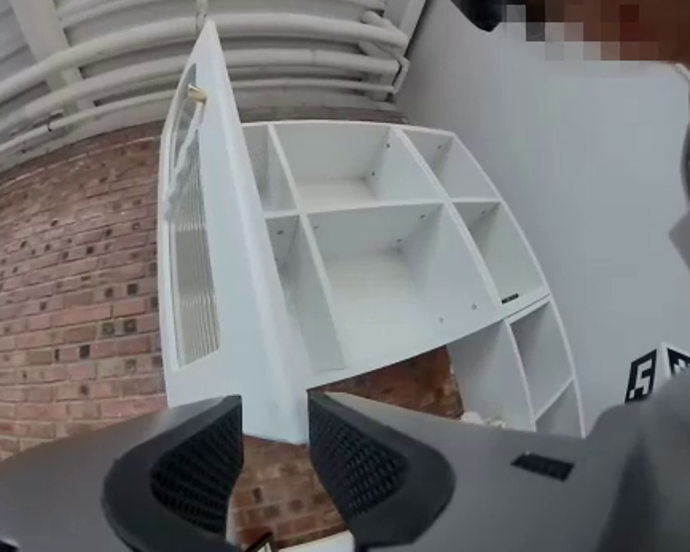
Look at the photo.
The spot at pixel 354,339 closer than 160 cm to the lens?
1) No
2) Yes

2

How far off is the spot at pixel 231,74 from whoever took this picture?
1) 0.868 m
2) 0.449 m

1

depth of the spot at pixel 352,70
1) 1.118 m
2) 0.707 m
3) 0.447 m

1

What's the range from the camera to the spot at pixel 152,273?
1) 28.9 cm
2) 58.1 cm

2

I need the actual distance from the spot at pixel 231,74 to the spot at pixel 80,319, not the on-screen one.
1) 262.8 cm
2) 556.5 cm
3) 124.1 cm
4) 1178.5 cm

3

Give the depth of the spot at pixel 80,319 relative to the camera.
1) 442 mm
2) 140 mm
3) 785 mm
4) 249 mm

1

